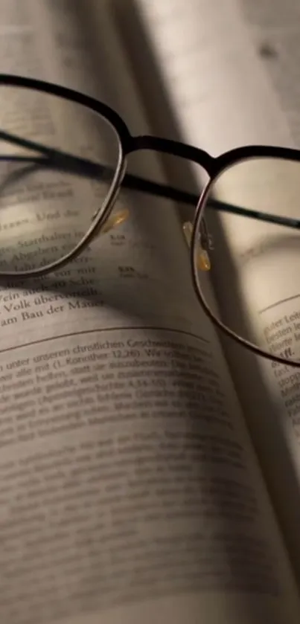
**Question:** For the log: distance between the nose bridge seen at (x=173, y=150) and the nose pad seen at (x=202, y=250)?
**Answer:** Around 23 mm.

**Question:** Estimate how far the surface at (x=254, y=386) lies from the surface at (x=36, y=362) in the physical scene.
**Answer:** Around 48 mm, point to point.

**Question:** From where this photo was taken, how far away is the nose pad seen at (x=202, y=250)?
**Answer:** Looks like 289 mm.

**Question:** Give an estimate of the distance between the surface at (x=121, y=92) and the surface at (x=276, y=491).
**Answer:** It comes to 104 mm.

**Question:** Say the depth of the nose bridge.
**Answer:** I'd estimate 288 mm.

